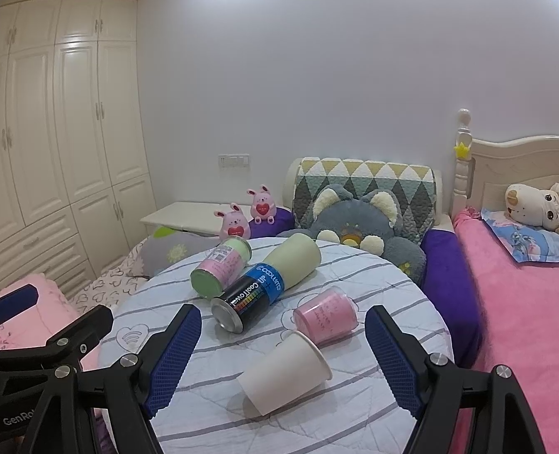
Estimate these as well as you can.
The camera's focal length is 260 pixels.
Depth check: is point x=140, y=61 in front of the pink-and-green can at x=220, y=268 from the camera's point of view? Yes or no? No.
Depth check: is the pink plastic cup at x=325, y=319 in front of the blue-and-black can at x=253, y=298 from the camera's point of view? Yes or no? Yes.
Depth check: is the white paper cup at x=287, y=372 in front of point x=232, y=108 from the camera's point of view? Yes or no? Yes.
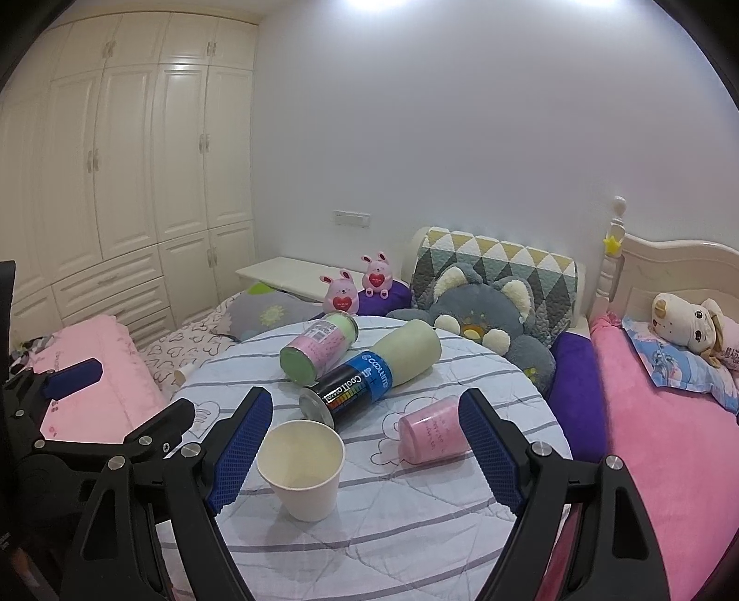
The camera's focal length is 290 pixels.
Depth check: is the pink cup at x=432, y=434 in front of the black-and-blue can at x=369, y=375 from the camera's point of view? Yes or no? Yes.
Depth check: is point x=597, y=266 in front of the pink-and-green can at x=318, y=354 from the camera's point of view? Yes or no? No.
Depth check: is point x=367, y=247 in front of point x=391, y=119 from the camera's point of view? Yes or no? No.
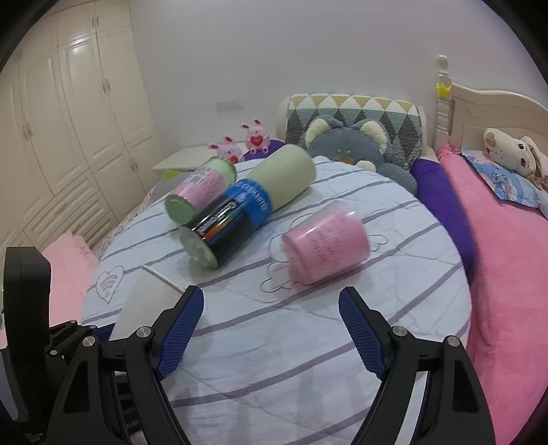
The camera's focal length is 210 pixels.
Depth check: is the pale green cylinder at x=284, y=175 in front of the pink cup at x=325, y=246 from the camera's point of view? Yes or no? No.
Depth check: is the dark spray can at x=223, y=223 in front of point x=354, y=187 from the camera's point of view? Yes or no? Yes.
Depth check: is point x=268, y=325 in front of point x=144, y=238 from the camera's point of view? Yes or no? Yes.
